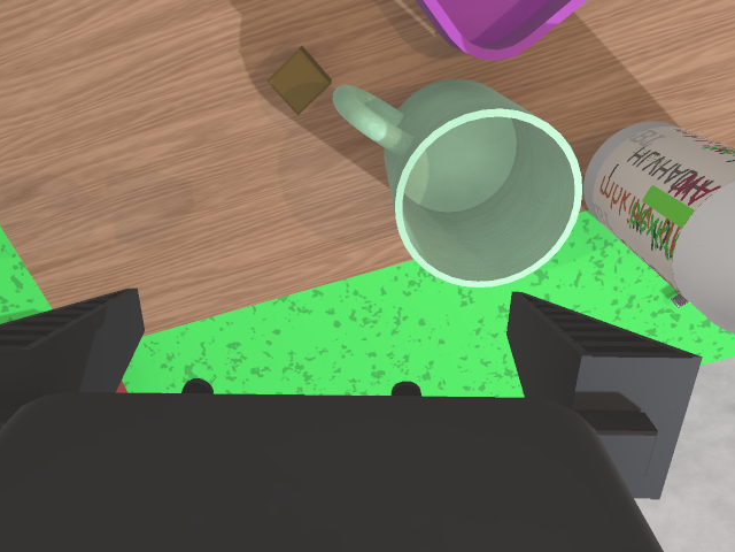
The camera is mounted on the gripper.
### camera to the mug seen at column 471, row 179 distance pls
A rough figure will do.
32 centimeters.

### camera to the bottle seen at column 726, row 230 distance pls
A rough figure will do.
21 centimeters.

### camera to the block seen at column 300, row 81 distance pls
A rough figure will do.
28 centimeters.

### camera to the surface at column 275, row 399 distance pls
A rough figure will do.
8 centimeters.

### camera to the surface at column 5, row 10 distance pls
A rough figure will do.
28 centimeters.

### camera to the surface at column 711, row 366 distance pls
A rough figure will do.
78 centimeters.

